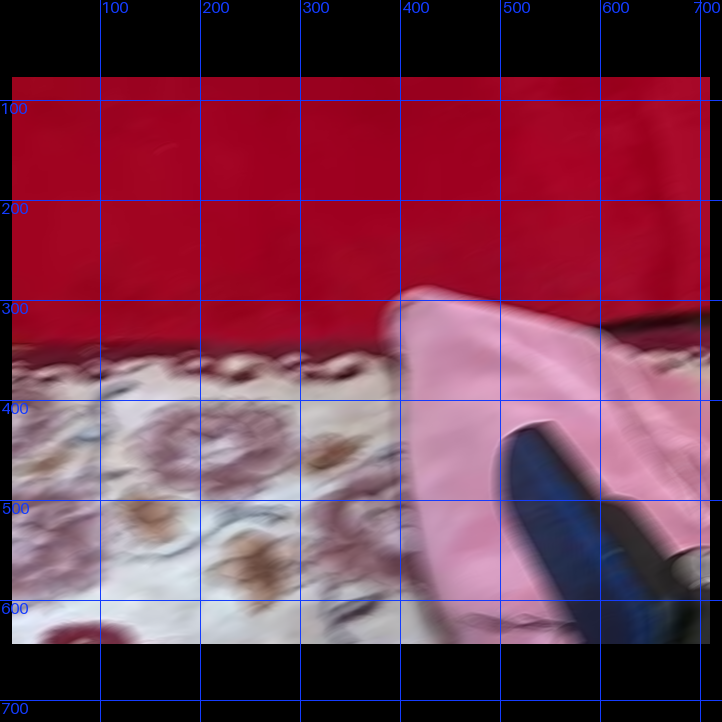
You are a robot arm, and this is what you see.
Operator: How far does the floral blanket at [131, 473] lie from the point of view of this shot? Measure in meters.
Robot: 0.487 metres
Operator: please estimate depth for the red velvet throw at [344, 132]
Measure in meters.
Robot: 0.721 metres
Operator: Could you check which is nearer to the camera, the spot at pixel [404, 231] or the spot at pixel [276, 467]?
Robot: the spot at pixel [276, 467]
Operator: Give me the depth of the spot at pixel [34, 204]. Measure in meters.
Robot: 0.727 metres
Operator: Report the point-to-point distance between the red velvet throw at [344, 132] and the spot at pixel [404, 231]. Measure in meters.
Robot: 0.137 metres
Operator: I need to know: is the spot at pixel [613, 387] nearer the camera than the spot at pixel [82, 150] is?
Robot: yes
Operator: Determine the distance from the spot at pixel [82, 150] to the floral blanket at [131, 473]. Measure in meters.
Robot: 0.458 metres
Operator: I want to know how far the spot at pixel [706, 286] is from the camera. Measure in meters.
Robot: 0.674 metres
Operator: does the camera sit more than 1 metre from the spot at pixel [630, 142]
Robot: no
